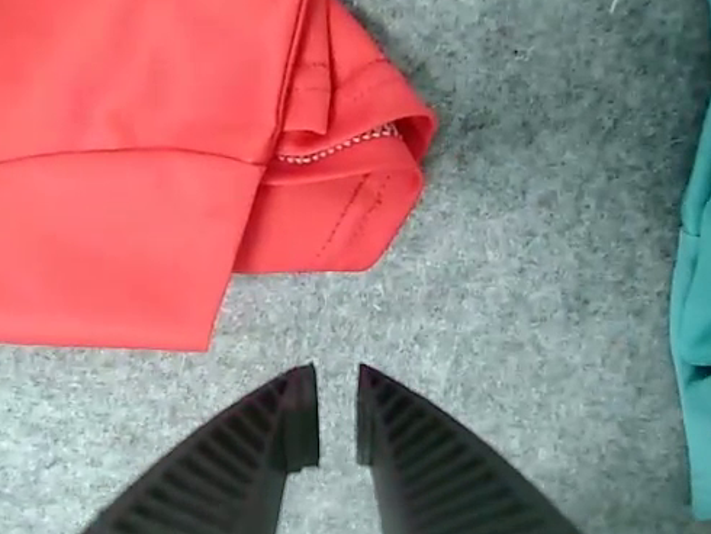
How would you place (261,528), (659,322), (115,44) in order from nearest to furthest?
(261,528) → (115,44) → (659,322)

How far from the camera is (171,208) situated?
0.569 feet

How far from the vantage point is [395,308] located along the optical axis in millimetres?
208

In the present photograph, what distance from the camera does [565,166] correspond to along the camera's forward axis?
196 mm

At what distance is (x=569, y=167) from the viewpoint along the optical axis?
7.71 inches

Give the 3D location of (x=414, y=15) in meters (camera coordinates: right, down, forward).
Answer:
(0.017, -0.071, 0.186)

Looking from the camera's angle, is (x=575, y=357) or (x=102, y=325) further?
(x=575, y=357)

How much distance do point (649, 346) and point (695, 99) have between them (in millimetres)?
76

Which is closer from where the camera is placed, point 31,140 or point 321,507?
point 31,140

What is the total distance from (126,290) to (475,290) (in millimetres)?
104

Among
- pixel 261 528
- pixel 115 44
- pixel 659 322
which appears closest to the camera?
pixel 261 528

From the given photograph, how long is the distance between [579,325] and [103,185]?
148 millimetres

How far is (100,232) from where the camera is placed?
17.6 cm

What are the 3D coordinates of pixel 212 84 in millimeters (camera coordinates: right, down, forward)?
(-37, -47, 170)

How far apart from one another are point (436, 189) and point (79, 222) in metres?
0.102

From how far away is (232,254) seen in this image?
170 mm

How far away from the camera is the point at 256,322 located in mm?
210

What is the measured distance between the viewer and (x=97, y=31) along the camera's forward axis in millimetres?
170

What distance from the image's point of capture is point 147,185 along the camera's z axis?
17.5 cm

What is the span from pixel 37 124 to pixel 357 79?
8.7 cm

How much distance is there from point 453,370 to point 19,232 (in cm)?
13.5

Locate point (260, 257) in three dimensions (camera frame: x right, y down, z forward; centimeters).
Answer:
(-2.7, -0.3, 18.6)
